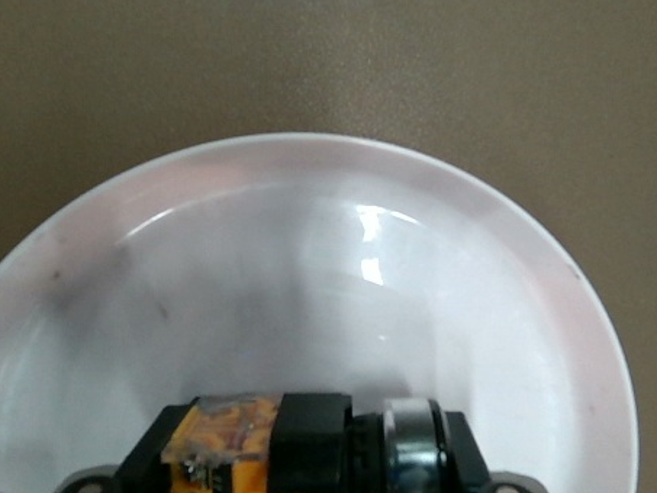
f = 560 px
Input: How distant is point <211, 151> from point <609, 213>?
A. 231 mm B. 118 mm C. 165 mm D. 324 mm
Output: B
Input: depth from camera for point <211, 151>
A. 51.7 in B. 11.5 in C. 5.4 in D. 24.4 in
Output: C
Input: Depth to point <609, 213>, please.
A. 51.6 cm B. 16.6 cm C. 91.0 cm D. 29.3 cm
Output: B
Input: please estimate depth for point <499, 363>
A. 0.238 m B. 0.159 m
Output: B
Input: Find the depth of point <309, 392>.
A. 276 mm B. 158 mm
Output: B
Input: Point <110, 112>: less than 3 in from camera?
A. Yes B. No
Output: B
